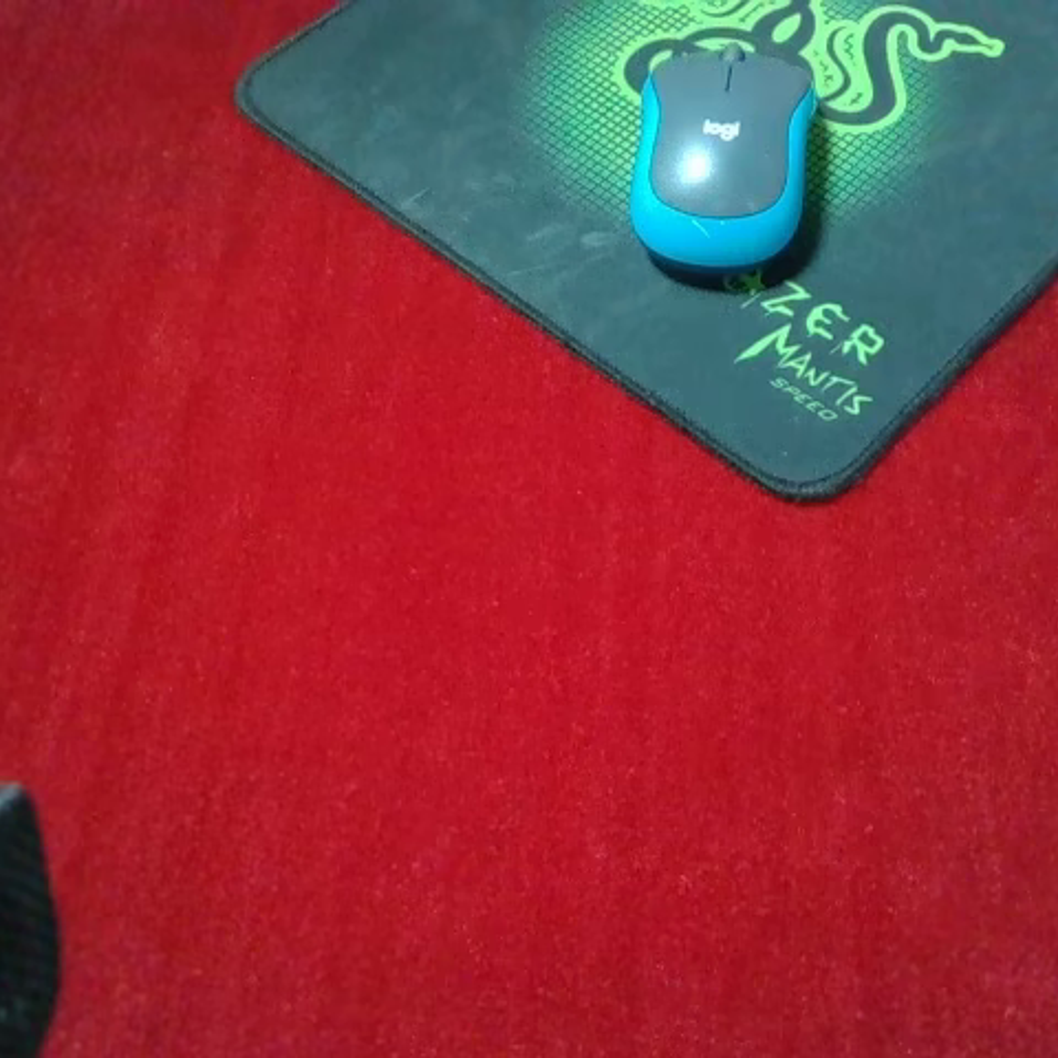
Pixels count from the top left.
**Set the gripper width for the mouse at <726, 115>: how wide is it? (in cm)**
5 centimetres

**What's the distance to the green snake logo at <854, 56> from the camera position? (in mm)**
486 millimetres

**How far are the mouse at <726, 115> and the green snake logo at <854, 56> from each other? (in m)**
0.09 metres

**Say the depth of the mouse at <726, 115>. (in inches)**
17 inches

